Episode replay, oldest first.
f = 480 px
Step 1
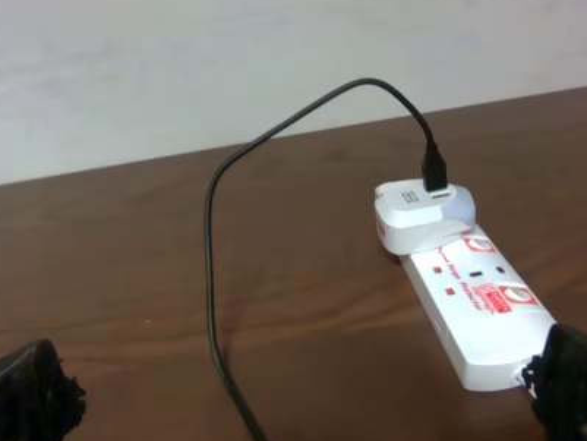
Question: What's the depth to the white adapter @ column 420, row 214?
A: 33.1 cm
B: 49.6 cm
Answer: A

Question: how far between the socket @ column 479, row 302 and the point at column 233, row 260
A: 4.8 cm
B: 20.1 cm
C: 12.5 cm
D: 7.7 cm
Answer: B

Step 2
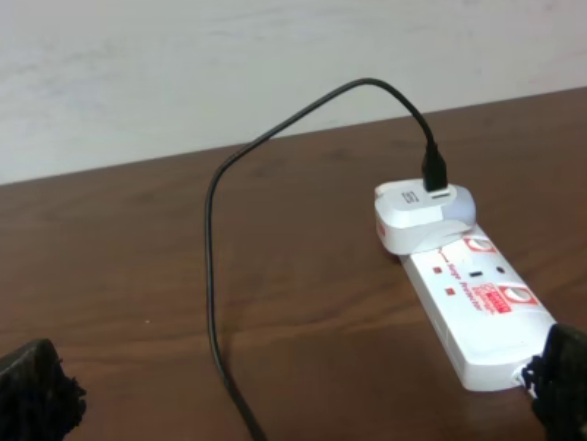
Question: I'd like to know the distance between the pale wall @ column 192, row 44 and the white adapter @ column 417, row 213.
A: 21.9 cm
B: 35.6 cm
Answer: B

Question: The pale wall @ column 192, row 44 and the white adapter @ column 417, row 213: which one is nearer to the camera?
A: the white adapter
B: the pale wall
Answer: A

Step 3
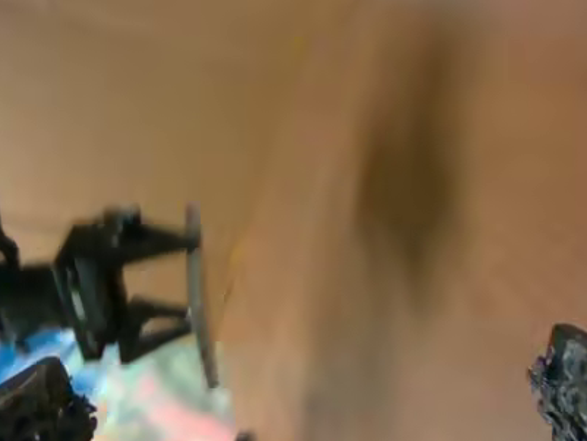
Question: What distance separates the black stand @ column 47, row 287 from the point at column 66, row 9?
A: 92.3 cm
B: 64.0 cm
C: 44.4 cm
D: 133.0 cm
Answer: B

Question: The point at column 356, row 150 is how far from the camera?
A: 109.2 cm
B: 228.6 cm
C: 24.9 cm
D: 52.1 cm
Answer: D

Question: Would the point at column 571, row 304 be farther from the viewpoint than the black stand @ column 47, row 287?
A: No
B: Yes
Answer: A

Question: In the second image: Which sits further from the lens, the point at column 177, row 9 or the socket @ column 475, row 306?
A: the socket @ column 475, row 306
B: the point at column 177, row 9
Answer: B

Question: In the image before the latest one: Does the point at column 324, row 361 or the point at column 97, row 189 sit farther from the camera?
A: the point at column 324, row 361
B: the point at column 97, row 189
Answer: B

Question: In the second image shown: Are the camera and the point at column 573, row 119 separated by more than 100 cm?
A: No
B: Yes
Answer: A

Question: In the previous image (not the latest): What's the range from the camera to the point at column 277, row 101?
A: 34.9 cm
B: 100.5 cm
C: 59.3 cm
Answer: C

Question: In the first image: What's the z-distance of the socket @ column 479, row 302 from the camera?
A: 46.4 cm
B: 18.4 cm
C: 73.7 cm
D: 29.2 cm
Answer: D

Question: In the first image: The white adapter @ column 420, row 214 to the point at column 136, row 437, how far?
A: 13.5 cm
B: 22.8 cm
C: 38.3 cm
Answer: B

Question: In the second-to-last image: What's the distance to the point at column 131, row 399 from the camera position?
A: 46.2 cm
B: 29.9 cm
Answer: B

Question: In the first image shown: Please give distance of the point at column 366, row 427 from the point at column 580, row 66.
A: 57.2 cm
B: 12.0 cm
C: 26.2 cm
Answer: A

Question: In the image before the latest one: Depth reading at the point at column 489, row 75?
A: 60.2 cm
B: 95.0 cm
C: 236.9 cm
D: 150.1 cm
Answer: A

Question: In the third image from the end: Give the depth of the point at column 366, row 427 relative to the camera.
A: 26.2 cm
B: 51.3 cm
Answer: A

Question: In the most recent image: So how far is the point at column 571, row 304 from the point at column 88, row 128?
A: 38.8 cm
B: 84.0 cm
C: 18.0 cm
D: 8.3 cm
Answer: B

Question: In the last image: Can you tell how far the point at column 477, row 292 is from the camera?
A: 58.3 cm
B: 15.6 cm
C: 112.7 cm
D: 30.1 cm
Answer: D

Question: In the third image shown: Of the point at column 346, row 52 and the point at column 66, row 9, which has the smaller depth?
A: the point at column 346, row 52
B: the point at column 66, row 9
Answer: A

